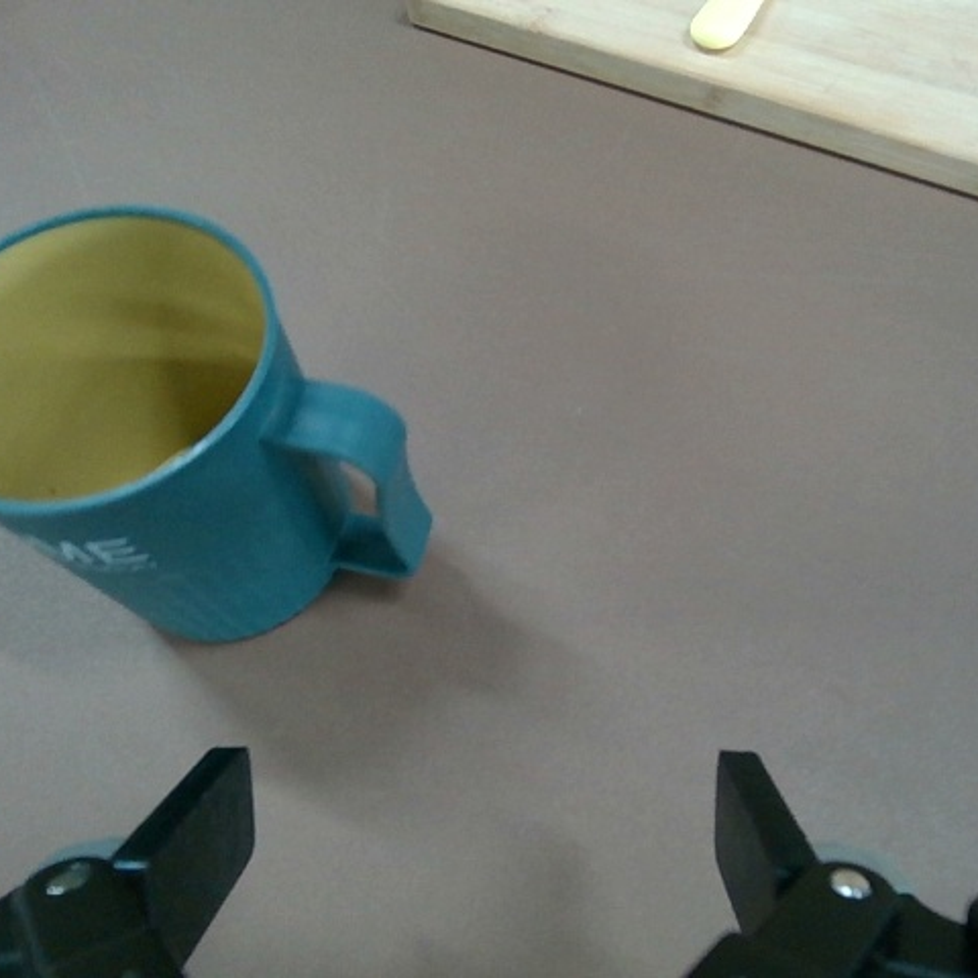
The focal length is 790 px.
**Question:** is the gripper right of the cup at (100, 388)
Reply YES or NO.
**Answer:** YES

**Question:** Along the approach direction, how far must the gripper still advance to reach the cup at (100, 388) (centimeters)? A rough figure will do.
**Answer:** 6 centimeters

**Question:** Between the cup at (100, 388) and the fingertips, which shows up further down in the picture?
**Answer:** the fingertips

